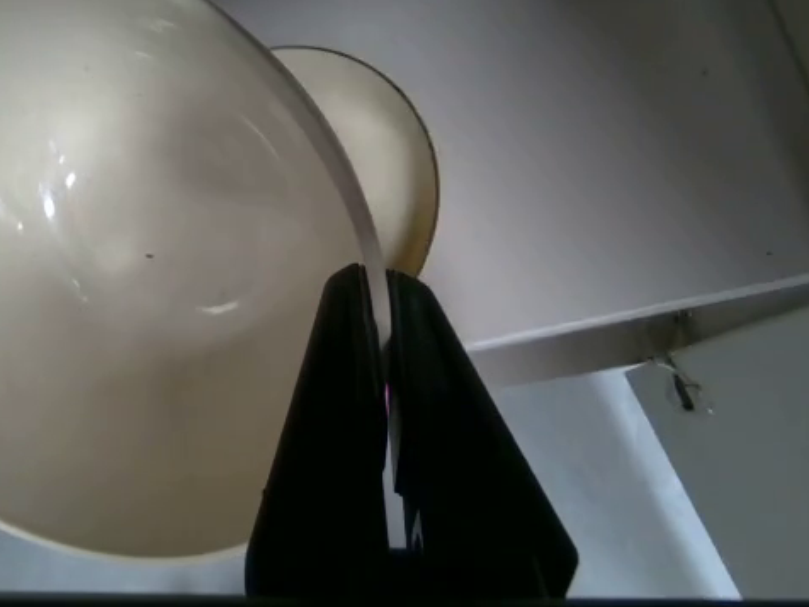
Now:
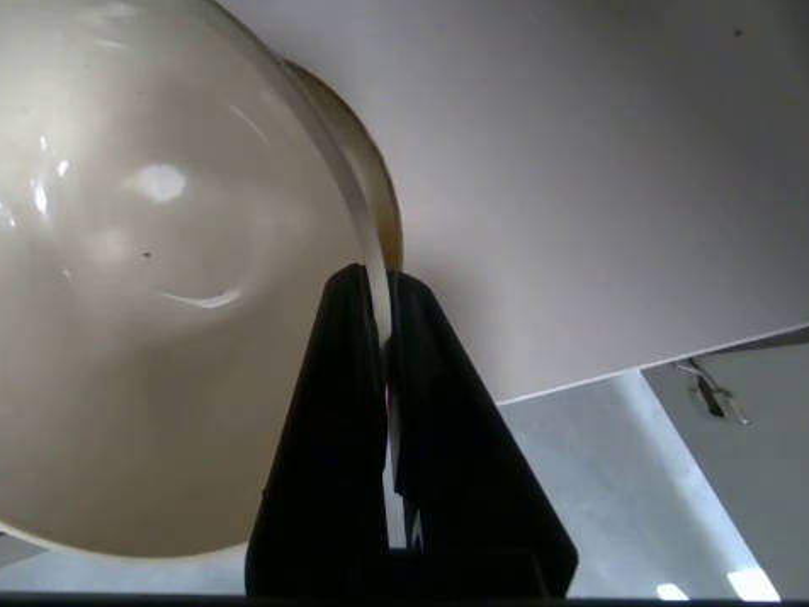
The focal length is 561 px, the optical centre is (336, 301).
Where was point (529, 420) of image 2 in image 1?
[521, 428]
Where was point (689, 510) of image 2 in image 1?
[667, 521]
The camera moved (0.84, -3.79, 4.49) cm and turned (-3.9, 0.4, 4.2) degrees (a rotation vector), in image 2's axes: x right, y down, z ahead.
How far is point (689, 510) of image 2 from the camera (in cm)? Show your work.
Match in image 1: (667, 521)
Lens distortion: small
Corrected for the turn = (667, 521) rotated by (3.9, -0.4, -4.2) degrees = (668, 453)
Parallax in y = 453 - 510 = -57 px
Pixels from centre = 453 - 301 = 152 px
Depth = (focal length × move down - pixels from centre × move ahead) / parallax = (561 × (-3.79) - 152 × 4.49) / (-57) = (-2126.19 - 682.48) / (-57) = -2808.67 / (-57) = 49.3 cm
